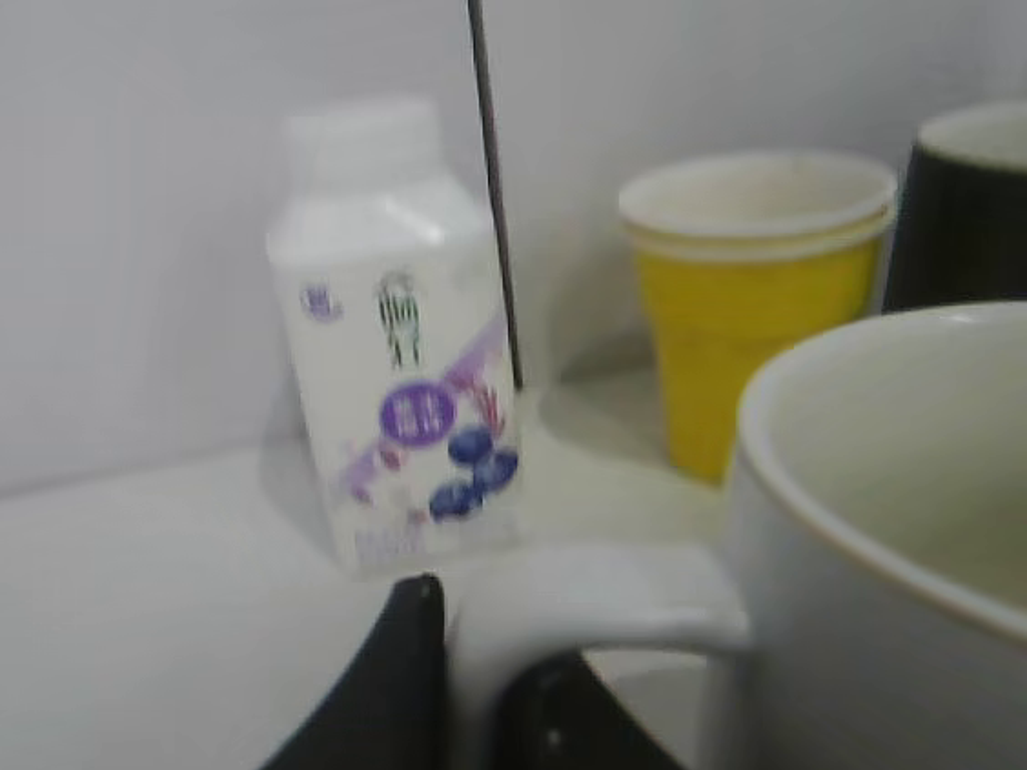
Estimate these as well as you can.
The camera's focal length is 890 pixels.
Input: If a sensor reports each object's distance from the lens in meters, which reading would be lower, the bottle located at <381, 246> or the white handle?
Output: The white handle
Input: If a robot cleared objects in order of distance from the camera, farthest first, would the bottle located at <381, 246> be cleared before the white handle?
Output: Yes
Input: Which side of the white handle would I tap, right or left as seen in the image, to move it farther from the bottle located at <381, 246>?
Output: Left
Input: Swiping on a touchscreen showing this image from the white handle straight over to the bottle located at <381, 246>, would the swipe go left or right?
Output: Left
